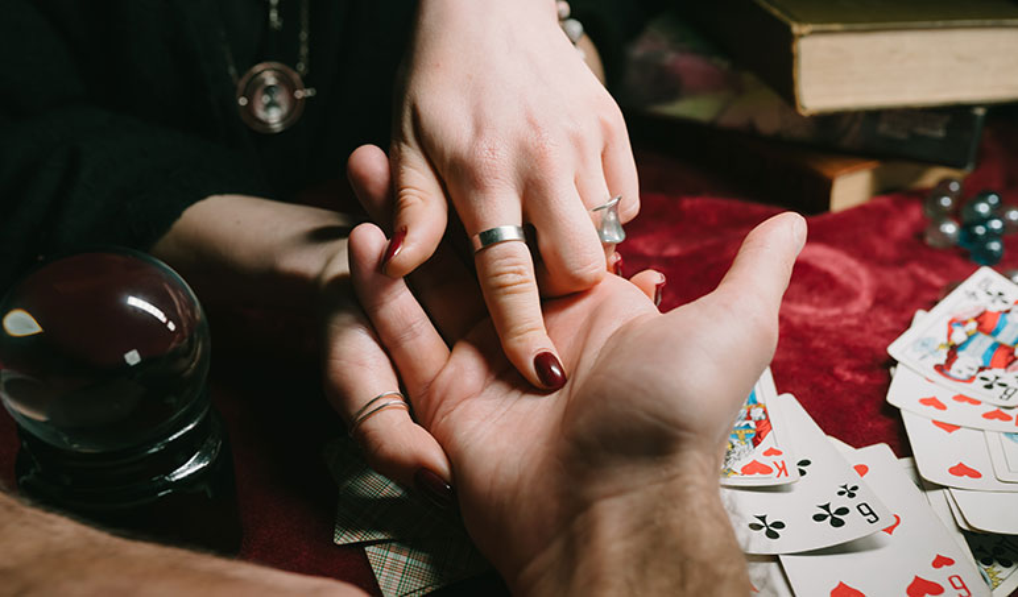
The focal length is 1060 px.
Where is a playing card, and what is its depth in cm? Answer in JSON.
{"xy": [805, 498], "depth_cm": 40.9}
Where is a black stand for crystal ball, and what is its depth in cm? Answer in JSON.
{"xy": [144, 486], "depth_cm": 35.8}
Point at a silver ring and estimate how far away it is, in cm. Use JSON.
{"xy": [377, 409], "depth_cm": 40.0}
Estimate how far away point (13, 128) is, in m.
0.508
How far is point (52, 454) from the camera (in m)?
0.350
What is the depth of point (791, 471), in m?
0.417
